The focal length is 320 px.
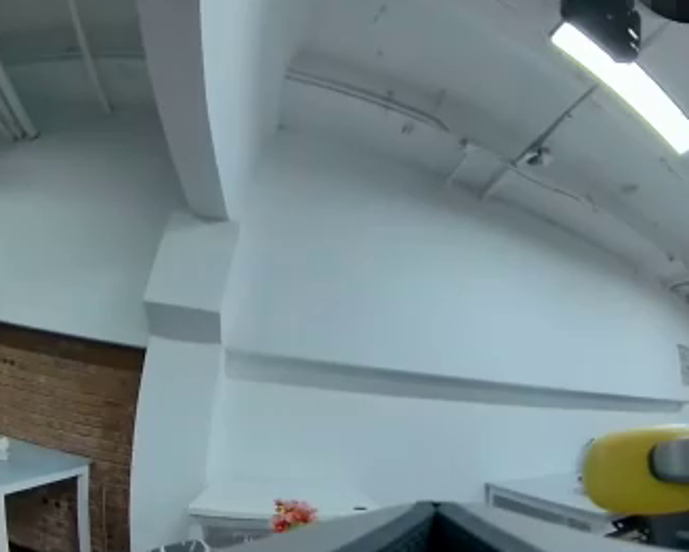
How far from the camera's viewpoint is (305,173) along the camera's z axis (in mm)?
2267

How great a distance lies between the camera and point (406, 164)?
2481 millimetres

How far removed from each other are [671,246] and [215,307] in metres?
4.28

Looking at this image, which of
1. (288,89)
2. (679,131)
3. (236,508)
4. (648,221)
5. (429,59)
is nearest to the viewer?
(236,508)

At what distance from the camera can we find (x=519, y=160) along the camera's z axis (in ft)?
6.58

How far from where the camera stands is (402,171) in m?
2.45

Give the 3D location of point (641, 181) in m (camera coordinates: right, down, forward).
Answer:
(2.534, -1.021, 2.057)

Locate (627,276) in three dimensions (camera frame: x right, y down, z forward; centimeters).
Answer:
(299.3, -15.1, 257.8)

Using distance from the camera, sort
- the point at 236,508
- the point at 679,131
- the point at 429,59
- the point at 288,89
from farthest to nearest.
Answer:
the point at 288,89, the point at 429,59, the point at 679,131, the point at 236,508

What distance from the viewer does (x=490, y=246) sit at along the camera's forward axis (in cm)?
231.8

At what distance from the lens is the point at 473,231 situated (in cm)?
234.3

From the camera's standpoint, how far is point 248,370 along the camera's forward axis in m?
1.83

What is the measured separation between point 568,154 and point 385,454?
2.69 meters

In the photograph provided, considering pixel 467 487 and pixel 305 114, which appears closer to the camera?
pixel 467 487

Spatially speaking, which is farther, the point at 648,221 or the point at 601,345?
the point at 648,221

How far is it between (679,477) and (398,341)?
1.81 meters

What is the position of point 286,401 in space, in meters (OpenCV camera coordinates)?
(-0.359, 0.712, 1.782)

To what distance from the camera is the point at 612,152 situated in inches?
77.77

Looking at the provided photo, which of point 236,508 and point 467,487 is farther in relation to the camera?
point 467,487

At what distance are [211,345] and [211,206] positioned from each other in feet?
2.35

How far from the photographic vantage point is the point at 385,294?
199.6 cm

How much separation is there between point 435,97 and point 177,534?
10.002ft

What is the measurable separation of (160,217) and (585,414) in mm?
3510
